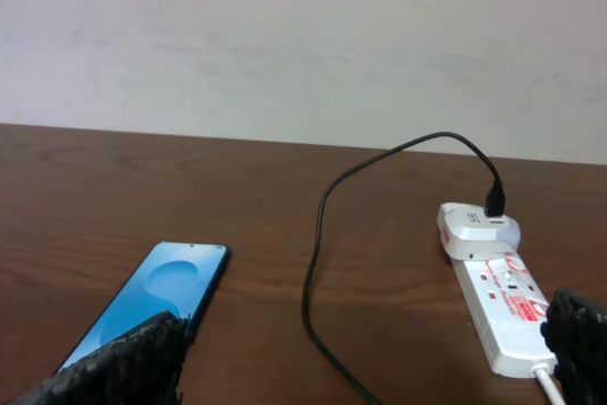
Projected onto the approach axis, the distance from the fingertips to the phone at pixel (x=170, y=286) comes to 18 cm.
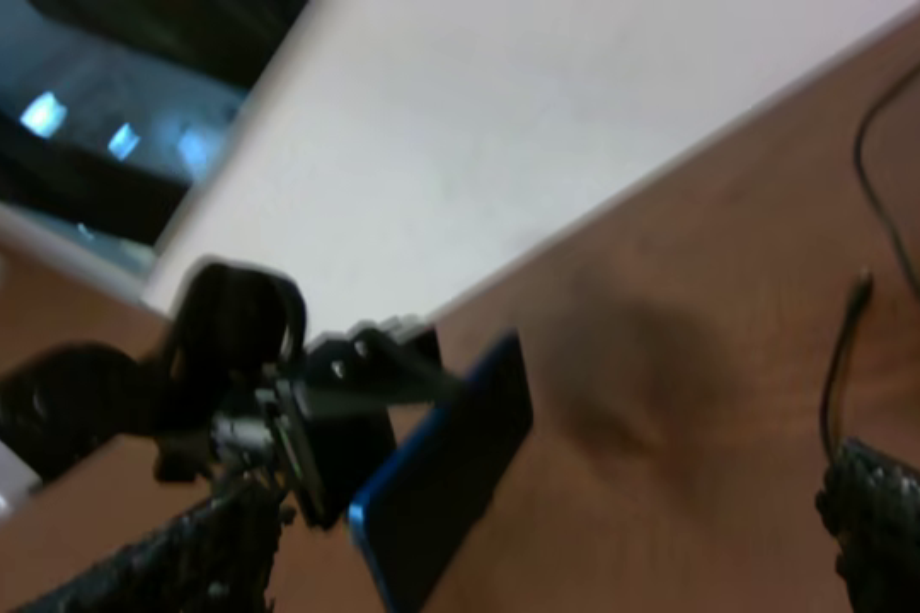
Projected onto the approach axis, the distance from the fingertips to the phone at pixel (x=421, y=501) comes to 12 cm.
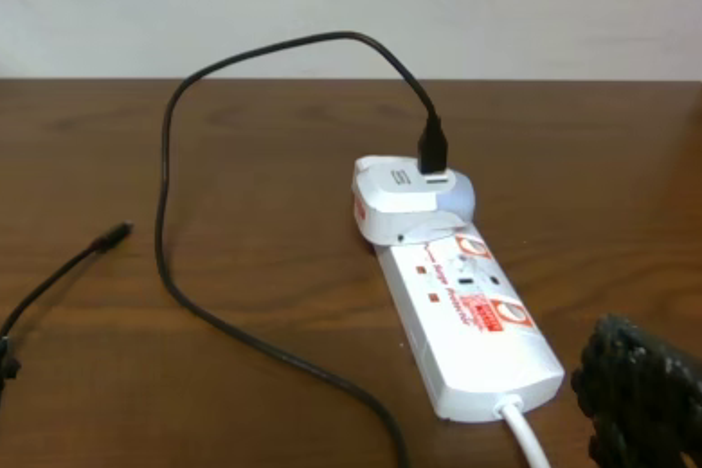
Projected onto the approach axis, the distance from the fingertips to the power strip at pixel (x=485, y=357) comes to 14 cm.
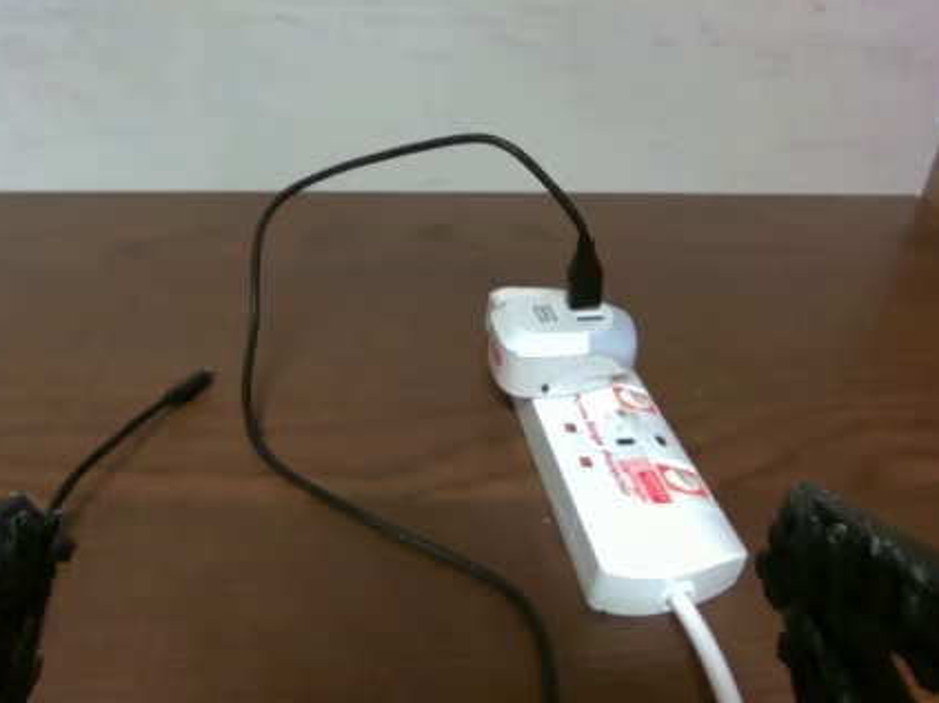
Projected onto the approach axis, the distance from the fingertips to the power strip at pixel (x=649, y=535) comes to 14 cm.
